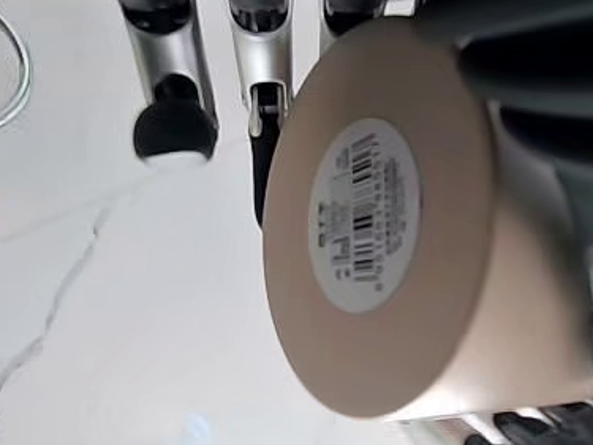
Check which of the spot at x=454, y=75 and the spot at x=144, y=113 is farther from the camera.
the spot at x=144, y=113

I need to know which is nearer the camera, the spot at x=195, y=357 or the spot at x=315, y=266.
the spot at x=315, y=266

What's the distance from my viewpoint to the spot at x=226, y=178? In inches, please.
approximately 35.2in

Distance between the spot at x=315, y=266 and the spot at x=454, y=75 please
In inches, please.
approximately 2.0in

In this picture, how far from the camera is the spot at x=203, y=108? In inches, please.
approximately 4.9in

Report the depth value at the spot at x=154, y=98. In inches, please.
approximately 4.9in

